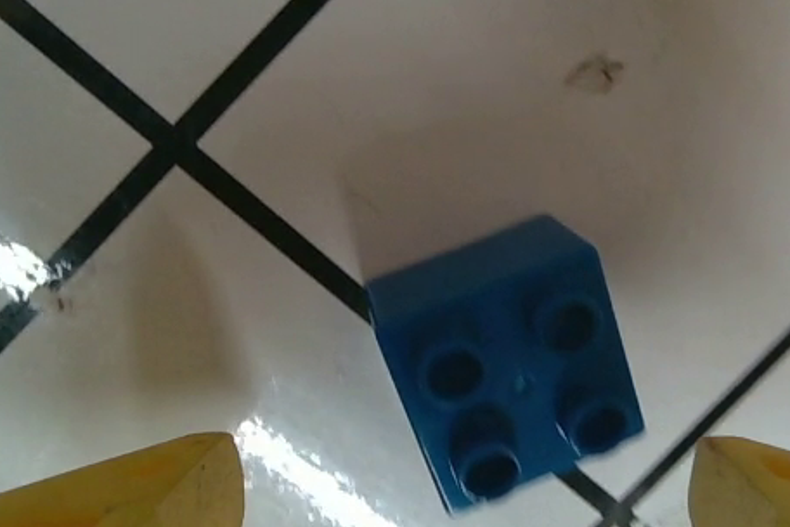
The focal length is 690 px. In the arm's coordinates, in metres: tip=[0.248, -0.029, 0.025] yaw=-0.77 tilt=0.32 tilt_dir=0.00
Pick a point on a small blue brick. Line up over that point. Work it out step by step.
Small blue brick: pixel (510, 361)
Going straight down, the gripper lands at: (466, 468)
Error right in the picture ≈ 0.007 m
Error up in the picture ≈ 0.015 m
Picture right, in the arm's axes = (cos(yaw), sin(yaw)) = (cos(-0.77), sin(-0.77)) = (0.718, -0.696)
Picture up, in the arm's axes = (-sin(yaw), cos(yaw)) = (0.696, 0.718)
Move = error right · picture right + error up · picture up = 0.007 · (0.718, -0.696) + 0.015 · (0.696, 0.718) = (0.015, 0.006) m
Goal = tip + move = (0.248, -0.029) + (0.015, 0.006) = (0.263, -0.023) m
Distance to move = √(0.015² + 0.006²) = 0.016 m
Already lined up (within 0.02 m)? 0.016 < 0.02, so yes
